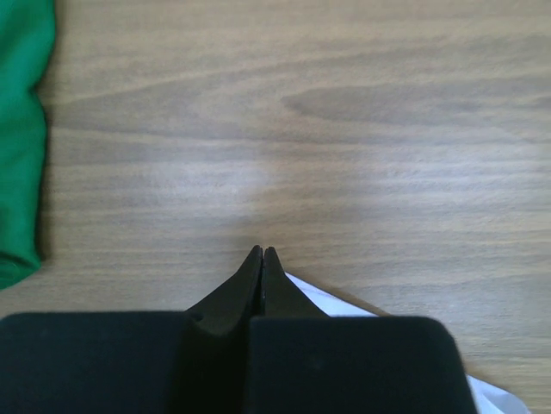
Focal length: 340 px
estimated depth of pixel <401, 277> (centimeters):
16.3
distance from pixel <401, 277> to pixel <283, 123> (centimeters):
9.3
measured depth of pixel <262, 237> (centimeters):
16.2
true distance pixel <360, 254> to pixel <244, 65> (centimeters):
10.2
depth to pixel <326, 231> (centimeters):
16.1
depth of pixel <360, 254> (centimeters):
16.2
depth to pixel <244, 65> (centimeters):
15.2
